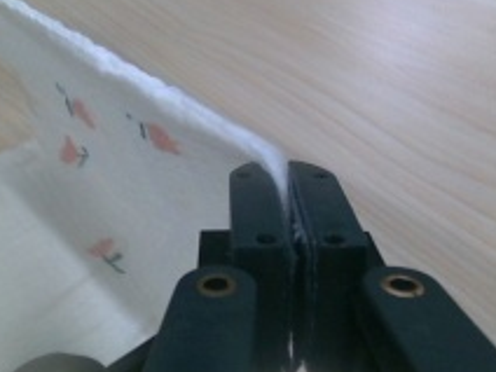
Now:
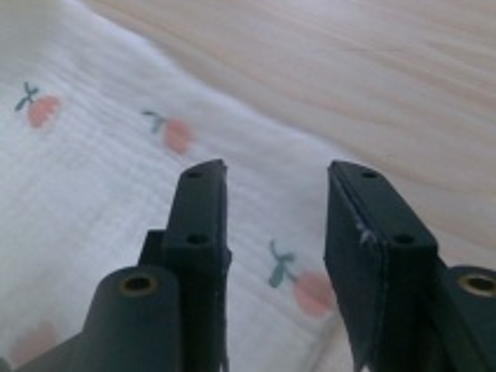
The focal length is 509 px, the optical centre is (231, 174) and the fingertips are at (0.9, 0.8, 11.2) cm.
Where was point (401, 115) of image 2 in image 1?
out of view
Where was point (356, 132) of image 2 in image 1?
[486, 195]
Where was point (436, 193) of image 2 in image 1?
out of view
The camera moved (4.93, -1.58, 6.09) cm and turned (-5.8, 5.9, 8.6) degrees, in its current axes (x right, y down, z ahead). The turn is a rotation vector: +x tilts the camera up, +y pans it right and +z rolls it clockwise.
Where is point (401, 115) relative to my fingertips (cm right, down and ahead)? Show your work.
In image 1: out of view, so can't triangulate
Depth by eye: about 19.7 cm
Right of the camera = (x - centre x) * depth / focal length = (401 - 231) * 19.7 / 509 = 6.6 cm
Down from the camera = (y - centre y) * depth / focal length = (115 - 174) * 19.7 / 509 = -2.3 cm
Offset = (right, down, depth) - fingertips = (6.6, -2.3, 19.7) - (0.9, 0.8, 11.2) = (5.7, -3.1, 8.5) cm
Between the fingers? no
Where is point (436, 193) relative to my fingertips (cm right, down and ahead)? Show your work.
In image 1: out of view, so can't triangulate
Depth by eye: about 17.7 cm
Right of the camera = (x - centre x) * depth / focal length = (436 - 231) * 17.7 / 509 = 7.1 cm
Down from the camera = (y - centre y) * depth / focal length = (193 - 174) * 17.7 / 509 = 0.7 cm
Offset = (right, down, depth) - fingertips = (7.1, 0.7, 17.7) - (0.9, 0.8, 11.2) = (6.2, -0.1, 6.5) cm
Between the fingers? no
